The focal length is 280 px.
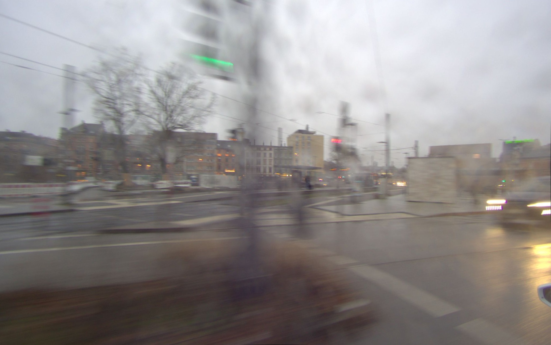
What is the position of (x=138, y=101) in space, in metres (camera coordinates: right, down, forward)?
(-7.80, -3.96, 15.87)

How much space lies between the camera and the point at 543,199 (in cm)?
918

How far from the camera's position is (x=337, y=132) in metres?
11.5

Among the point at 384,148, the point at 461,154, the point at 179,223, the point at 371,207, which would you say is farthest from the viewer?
the point at 461,154

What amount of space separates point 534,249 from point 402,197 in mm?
10682

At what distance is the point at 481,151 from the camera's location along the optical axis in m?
47.6

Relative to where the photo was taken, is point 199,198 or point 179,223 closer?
point 179,223

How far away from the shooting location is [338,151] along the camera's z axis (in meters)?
11.5

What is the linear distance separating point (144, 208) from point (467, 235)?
1528cm

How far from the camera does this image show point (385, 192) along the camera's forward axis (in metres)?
25.1

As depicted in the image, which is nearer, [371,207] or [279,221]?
[279,221]

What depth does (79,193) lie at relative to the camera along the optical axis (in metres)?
24.7

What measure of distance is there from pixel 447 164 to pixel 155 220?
17.2 metres

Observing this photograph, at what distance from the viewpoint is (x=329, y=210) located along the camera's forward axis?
12.7 metres

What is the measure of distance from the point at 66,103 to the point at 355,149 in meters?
16.4

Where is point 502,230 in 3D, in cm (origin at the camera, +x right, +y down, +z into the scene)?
(650, 156, 816)

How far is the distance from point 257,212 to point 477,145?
186 ft

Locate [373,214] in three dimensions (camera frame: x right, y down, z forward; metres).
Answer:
(4.05, 1.61, 11.97)

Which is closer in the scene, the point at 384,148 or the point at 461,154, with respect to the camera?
the point at 384,148

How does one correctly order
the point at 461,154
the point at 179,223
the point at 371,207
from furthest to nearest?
the point at 461,154 > the point at 371,207 > the point at 179,223

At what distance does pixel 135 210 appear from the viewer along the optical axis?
16.0 m

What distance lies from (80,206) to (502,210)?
18.2 m

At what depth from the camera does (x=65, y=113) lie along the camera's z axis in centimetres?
1513
